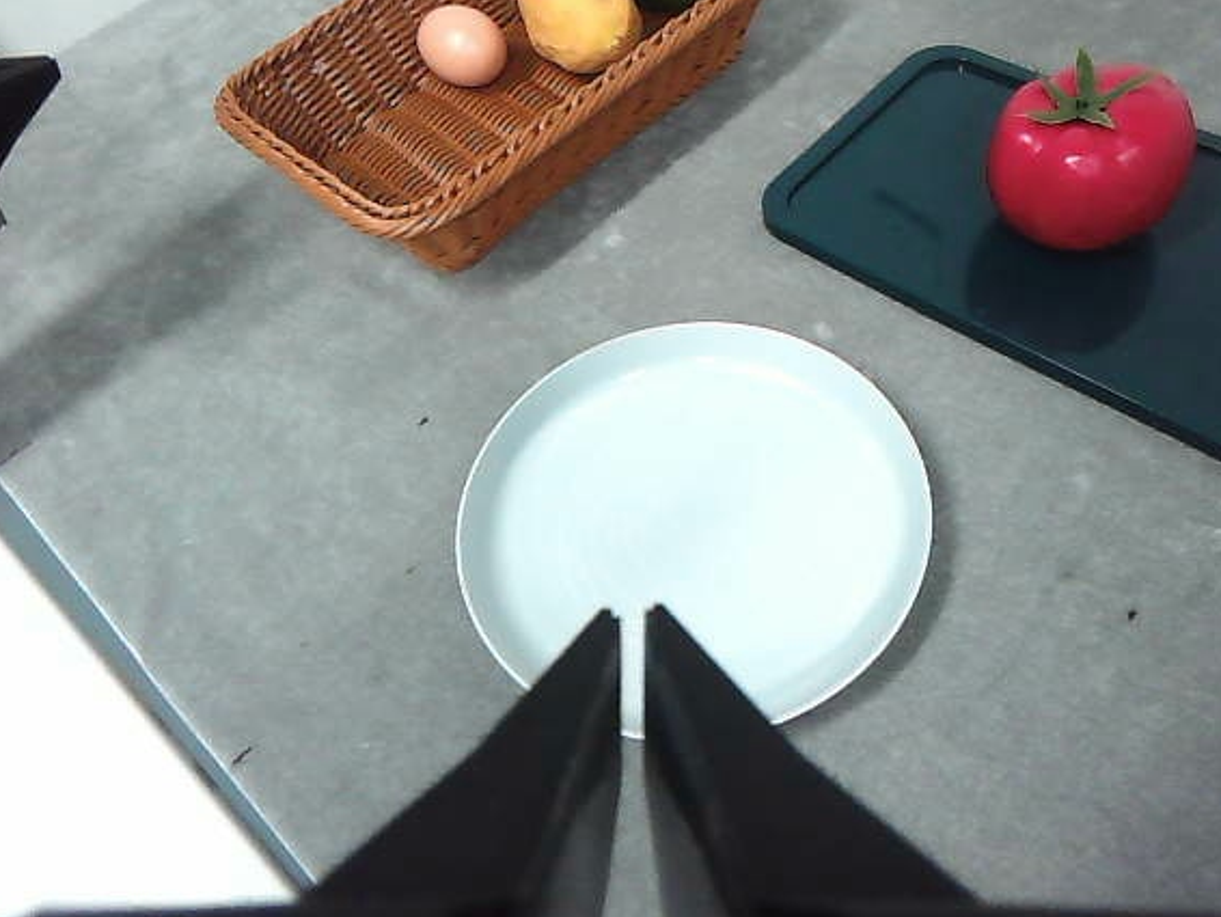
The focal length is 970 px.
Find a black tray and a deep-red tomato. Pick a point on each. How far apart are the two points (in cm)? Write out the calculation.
Black tray: pixel (935, 193), depth ≈ 47.5 cm
Deep-red tomato: pixel (1090, 154), depth ≈ 39.0 cm
Offset in the image plane ≈ 3.5 cm
Depth offset = 47.5 - 39.0 = 8.5 cm
Total distance = √(offset in the image plane² + depth offset²) = √(3.5² + 8.5²) = 9.2 cm
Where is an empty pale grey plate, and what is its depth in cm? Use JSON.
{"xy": [570, 452], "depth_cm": 42.2}
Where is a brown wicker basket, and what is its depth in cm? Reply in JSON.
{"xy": [333, 117], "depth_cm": 57.2}
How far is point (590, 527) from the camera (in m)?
0.399
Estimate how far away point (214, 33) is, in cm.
69.9
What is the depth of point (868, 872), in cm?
6.9
